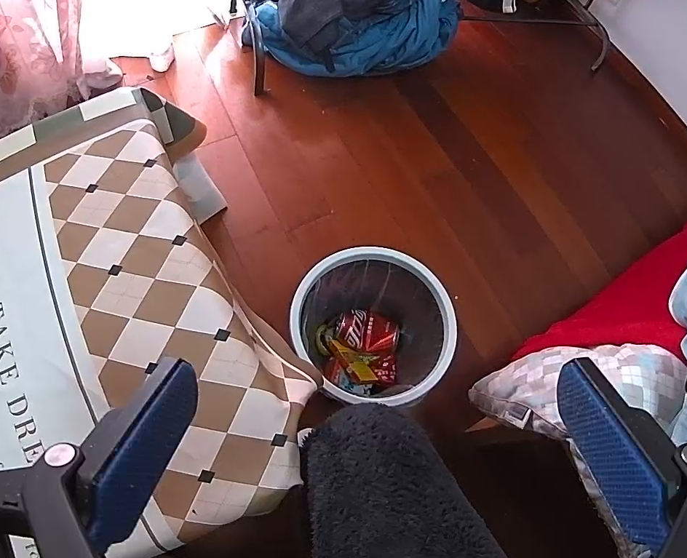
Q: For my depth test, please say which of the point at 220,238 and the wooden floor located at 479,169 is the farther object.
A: The wooden floor located at 479,169
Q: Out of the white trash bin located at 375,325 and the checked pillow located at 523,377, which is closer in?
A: The checked pillow
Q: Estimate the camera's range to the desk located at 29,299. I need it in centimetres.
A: 42.3 cm
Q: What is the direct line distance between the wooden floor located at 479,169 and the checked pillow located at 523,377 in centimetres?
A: 72.3 cm
